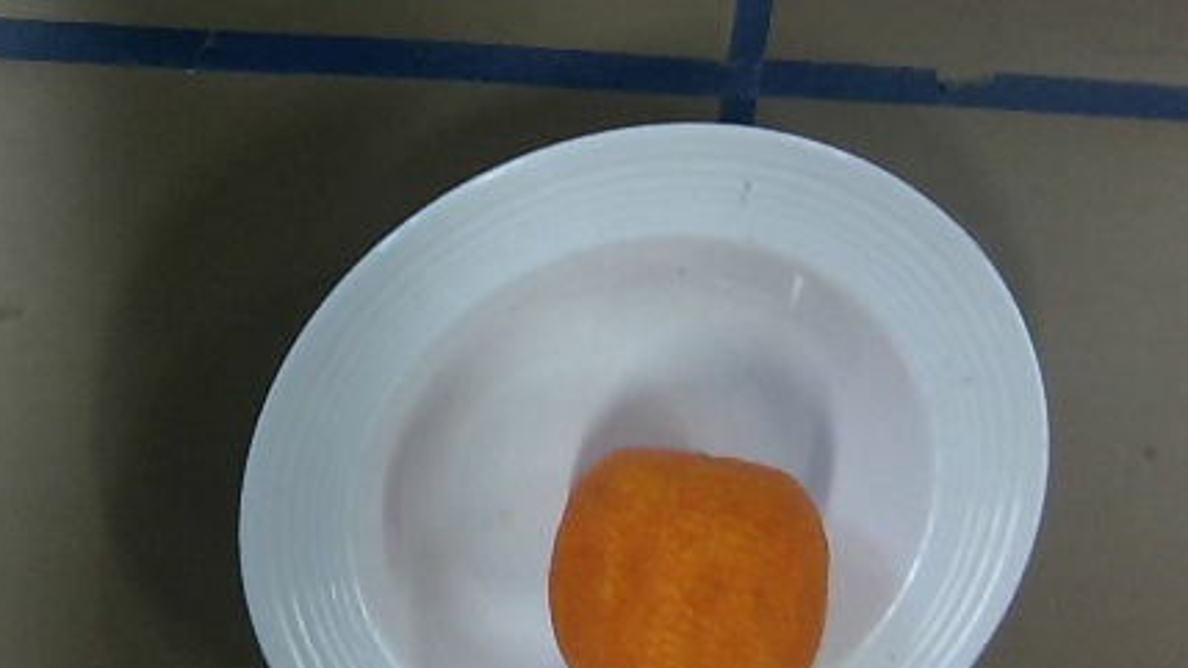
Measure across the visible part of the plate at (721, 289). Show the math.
Physical span ≈ 21.9 cm
Opposite edges: (245, 489), (1042, 489)
Span in pixels = 1042 − 245 = 797 px
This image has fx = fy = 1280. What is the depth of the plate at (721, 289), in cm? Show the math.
Depth = focal length × physical span / span in pixels = 1280 × 21.9 / 797 = 35.2 cm
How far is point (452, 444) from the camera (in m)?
0.350
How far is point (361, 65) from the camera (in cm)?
32.6
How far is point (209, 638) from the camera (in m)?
0.378
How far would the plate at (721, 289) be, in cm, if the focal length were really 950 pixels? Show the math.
Depth = focal length × physical span / span in pixels = 950 × 21.9 / 797 = 26.1 cm
